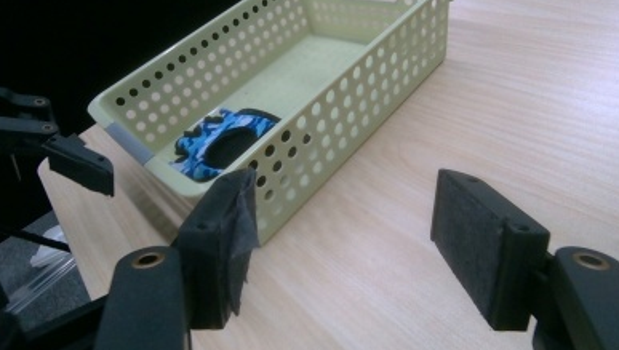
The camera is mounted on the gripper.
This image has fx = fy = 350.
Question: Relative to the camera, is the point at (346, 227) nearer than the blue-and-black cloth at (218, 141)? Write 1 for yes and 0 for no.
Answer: 1

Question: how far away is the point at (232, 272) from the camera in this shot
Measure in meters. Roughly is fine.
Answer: 0.08 meters

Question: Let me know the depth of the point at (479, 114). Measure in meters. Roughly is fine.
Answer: 0.28 meters

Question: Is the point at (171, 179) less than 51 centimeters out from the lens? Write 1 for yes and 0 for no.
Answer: 1

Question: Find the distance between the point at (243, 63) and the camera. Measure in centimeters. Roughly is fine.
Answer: 41 centimeters

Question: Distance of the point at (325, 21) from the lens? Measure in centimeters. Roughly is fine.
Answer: 43 centimeters

